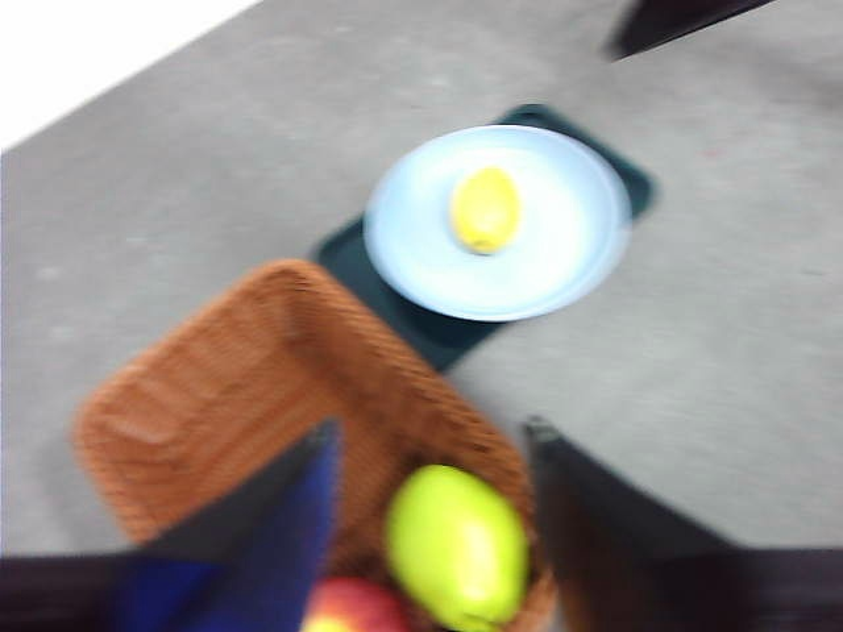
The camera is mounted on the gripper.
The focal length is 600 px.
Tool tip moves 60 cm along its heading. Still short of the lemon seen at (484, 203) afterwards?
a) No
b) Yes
a)
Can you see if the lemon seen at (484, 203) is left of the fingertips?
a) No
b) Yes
a)
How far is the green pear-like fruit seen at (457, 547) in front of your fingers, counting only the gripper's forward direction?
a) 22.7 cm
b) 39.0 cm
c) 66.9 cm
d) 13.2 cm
d)
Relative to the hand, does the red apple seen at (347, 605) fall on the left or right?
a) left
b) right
a)
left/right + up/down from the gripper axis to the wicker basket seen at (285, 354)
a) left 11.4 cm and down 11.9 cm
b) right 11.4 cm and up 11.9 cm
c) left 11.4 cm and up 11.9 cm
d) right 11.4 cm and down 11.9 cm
a)
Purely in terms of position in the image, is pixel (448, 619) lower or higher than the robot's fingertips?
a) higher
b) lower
b)
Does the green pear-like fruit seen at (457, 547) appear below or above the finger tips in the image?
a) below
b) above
a)
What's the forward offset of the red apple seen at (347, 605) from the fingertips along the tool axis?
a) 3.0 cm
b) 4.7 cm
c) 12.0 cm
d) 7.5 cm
c)
